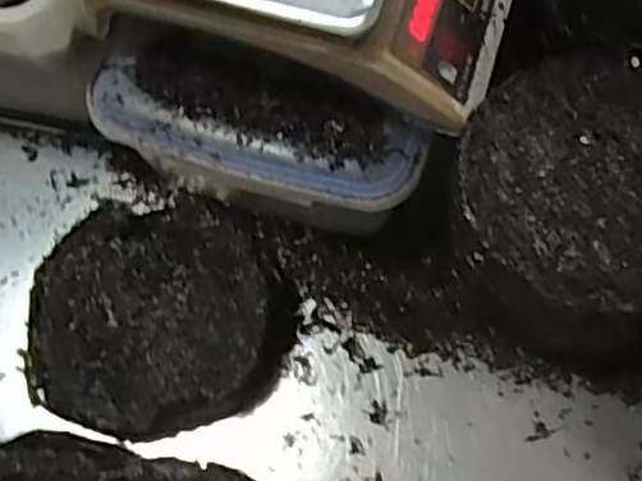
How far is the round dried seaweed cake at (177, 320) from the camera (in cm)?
69.4
